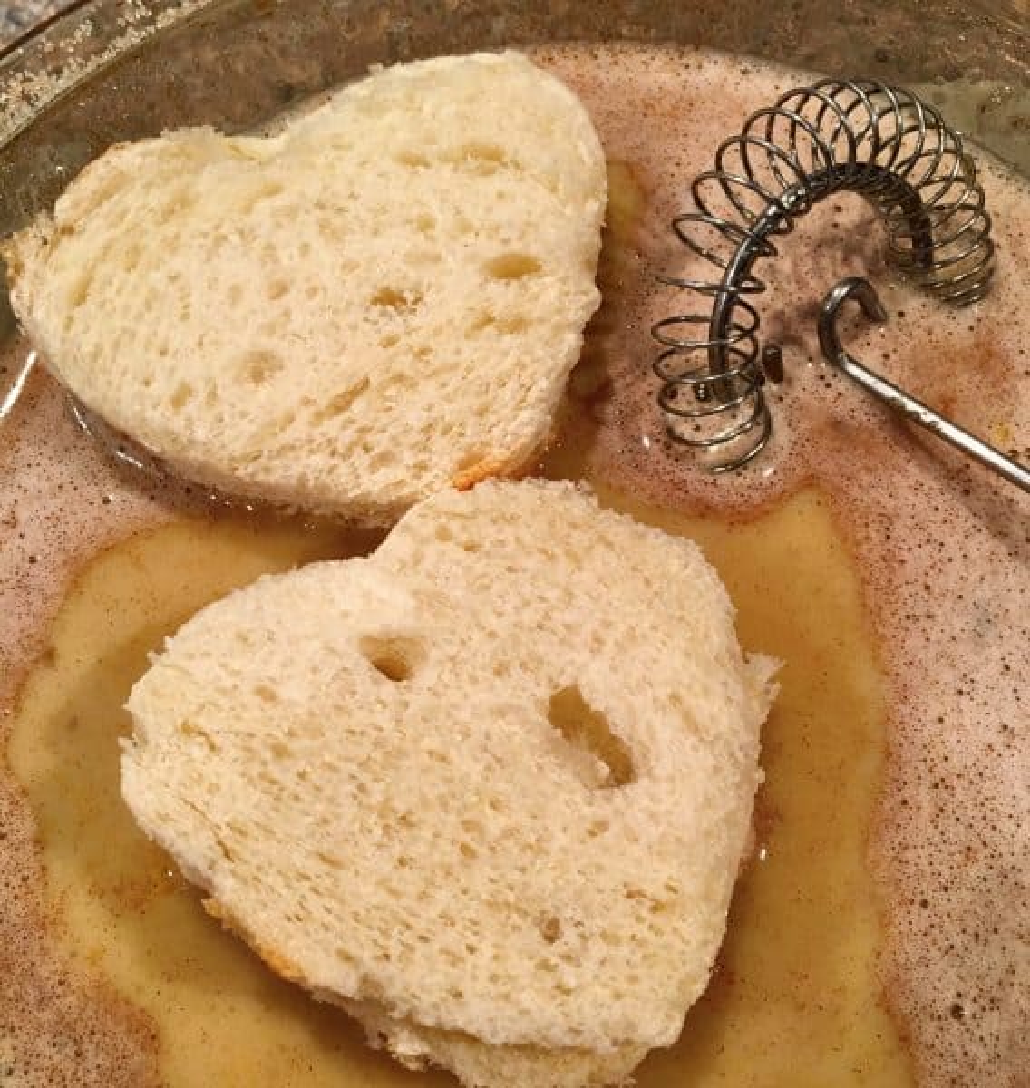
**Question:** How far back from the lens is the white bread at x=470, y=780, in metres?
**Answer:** approx. 0.244 m

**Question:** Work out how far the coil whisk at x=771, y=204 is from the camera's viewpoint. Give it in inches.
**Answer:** approx. 10.4 in

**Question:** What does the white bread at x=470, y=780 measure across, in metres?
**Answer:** approx. 0.083 m

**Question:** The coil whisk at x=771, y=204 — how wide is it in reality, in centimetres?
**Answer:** approx. 6.1 cm

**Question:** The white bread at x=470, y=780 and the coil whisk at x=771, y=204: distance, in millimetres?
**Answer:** approx. 93 mm

